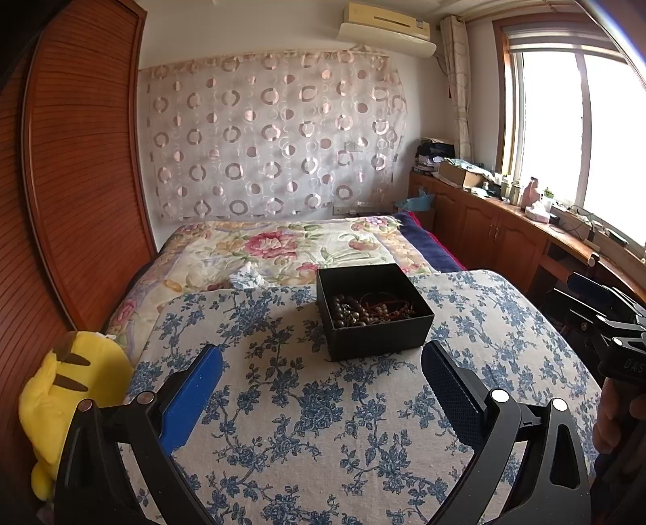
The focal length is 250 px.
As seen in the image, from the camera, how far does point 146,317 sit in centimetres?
62.4

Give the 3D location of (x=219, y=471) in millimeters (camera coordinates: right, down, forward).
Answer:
(-96, 184, 163)

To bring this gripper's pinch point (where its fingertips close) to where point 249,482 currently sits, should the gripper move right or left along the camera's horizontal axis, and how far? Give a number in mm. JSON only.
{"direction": "left", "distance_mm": 66}

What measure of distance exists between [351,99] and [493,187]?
1.344m

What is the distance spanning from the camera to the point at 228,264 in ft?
3.418

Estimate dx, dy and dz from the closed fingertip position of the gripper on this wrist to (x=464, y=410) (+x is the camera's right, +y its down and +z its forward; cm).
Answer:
(4.9, 1.1, -6.5)

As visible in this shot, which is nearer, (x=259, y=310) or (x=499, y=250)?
(x=259, y=310)

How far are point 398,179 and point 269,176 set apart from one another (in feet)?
3.883

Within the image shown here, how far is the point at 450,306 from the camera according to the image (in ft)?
1.225

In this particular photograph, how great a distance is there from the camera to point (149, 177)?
5.471 ft

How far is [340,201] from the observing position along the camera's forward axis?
85.58 inches

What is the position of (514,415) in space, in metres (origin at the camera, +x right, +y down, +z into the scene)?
(0.058, 0.043, 0.049)

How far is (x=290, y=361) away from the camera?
28.9cm

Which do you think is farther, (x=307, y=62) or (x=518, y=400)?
(x=307, y=62)

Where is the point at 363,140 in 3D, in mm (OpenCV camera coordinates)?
(350, -1160, 1901)

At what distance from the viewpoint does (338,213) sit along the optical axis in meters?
2.228

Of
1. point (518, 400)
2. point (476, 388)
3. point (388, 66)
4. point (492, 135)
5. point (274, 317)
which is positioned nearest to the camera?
point (476, 388)

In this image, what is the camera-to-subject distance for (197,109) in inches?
58.73

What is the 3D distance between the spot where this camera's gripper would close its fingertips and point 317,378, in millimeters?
162

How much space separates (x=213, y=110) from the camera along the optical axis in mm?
1533

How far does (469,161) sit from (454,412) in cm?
233.2

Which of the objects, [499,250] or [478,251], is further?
[478,251]

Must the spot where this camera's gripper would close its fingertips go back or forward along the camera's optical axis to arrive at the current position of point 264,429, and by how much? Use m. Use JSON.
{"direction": "forward", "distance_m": 0.079}

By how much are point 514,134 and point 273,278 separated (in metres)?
2.096

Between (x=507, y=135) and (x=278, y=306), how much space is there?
6.994 ft

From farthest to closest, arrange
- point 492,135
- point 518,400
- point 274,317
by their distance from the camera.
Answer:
point 492,135
point 274,317
point 518,400

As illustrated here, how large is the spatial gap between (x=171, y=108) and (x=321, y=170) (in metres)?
1.447
